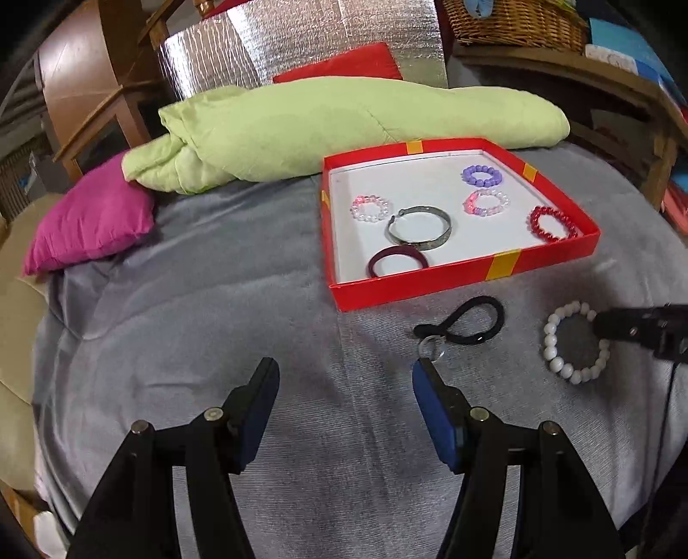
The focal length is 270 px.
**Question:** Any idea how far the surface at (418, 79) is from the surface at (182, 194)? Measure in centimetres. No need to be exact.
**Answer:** 88 cm

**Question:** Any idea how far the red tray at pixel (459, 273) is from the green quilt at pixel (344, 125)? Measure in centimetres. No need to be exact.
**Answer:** 29 cm

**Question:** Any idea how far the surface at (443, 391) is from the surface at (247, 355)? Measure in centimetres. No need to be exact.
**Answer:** 16 cm

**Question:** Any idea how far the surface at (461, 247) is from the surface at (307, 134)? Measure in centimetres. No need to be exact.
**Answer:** 28 cm

